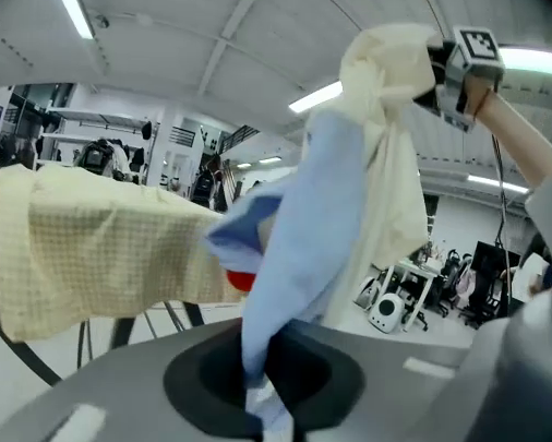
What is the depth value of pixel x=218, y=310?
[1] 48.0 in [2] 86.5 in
1
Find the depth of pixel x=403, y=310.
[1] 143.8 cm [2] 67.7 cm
1
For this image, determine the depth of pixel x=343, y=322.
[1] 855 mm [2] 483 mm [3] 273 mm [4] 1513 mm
4
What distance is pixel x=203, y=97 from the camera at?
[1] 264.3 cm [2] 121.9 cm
1
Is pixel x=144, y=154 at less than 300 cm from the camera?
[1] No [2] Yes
2
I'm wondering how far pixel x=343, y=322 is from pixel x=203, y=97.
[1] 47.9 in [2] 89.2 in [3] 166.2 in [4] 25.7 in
3
